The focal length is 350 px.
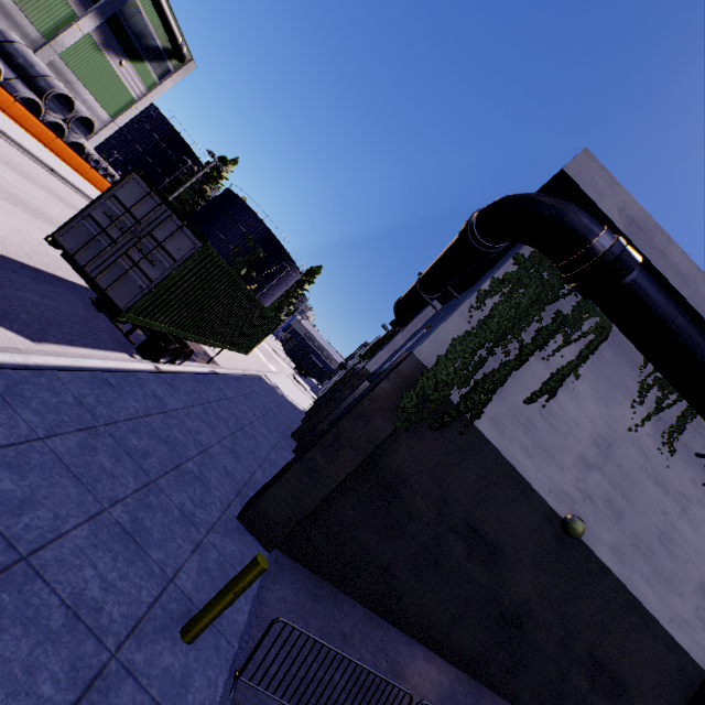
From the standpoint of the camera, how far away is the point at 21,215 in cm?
1095

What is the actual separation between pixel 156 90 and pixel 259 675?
4644cm

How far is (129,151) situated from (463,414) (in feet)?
217

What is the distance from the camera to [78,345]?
306 inches

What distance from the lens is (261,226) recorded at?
53.6m

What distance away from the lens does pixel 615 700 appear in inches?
307

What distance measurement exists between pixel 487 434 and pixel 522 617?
4.05 metres

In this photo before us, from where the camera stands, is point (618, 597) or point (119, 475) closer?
point (119, 475)

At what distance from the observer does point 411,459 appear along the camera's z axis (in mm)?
7867

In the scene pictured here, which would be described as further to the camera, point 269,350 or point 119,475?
point 269,350

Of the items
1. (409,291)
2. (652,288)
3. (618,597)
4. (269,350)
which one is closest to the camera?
(652,288)

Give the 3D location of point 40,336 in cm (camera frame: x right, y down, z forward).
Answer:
(-605, -31, 683)

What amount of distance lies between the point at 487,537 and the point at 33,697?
7656 mm

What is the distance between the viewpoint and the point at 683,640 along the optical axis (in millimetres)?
7992

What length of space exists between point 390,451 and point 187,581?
4439 millimetres

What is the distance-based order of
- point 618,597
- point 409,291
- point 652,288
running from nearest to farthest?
point 652,288 → point 618,597 → point 409,291

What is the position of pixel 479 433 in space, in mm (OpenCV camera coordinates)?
(2890, 1839, 8008)

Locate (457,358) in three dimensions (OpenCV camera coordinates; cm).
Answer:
(221, 13, 741)

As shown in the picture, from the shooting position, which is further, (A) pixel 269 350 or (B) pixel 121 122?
(A) pixel 269 350

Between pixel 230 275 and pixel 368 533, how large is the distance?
7.33 metres

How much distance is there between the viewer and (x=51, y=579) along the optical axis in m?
3.39

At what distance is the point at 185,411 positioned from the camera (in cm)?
904

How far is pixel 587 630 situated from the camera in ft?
25.8
